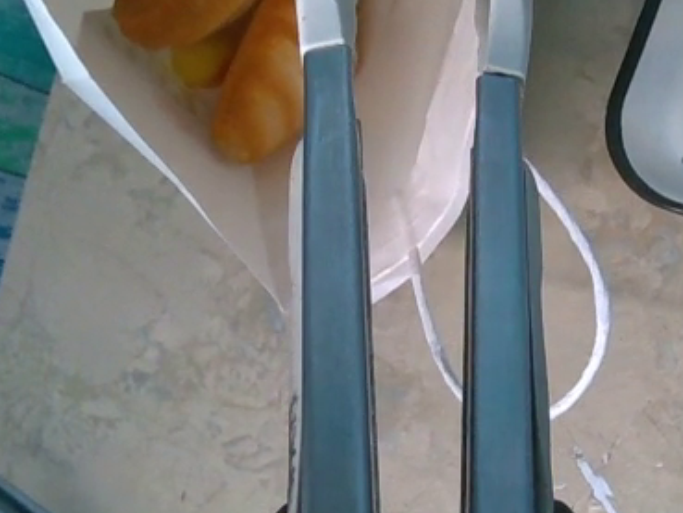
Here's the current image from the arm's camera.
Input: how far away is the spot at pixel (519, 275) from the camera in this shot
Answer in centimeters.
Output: 8.3
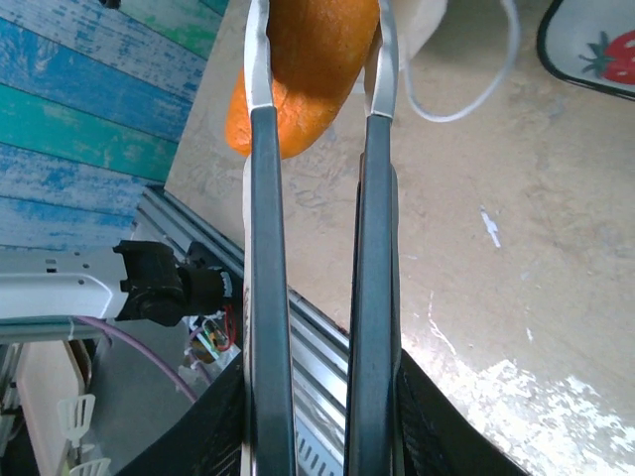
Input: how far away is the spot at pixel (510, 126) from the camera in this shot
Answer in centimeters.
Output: 31.8
